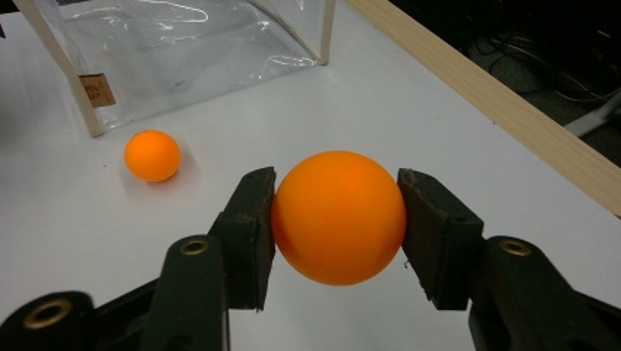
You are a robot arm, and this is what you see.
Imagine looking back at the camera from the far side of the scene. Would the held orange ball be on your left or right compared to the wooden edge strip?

right

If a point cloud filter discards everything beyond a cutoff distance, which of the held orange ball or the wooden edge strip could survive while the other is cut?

the held orange ball

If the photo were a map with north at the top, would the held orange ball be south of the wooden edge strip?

yes

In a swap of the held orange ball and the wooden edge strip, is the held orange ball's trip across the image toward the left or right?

right

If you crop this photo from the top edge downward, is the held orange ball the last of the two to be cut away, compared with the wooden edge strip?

yes

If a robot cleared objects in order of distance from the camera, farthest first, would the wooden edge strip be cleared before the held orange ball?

yes

